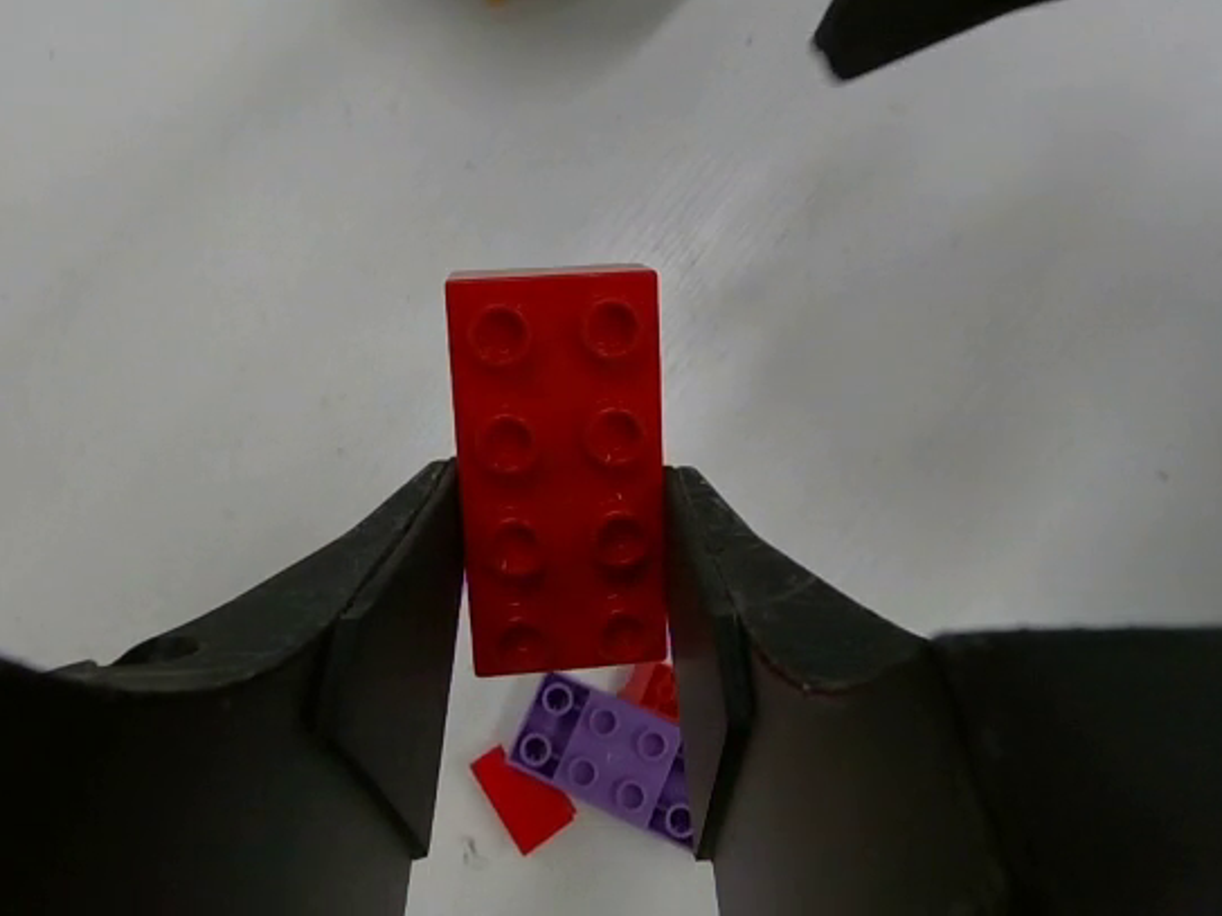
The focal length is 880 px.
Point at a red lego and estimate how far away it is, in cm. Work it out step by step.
Pixel: (552, 347)
Endpoints: (550, 271), (573, 667)
Apparent size = sqrt((573 - 550)^2 + (667 - 271)^2) = 397 px
Real size: about 6.1 cm
Depth = focal length * real size / apparent size = 880 * 6.1 / 397 = 13.5 cm
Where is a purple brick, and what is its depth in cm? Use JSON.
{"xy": [671, 824], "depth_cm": 26.1}
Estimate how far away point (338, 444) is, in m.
0.322
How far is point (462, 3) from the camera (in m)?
0.380
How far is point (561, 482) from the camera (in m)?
0.130
